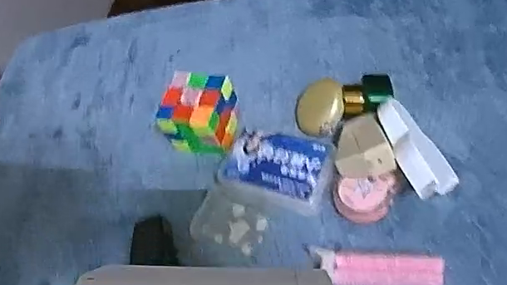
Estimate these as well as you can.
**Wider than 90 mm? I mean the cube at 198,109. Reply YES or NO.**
NO

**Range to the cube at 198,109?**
Looks like 434 mm.

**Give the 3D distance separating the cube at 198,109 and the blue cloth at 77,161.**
It's about 160 mm.

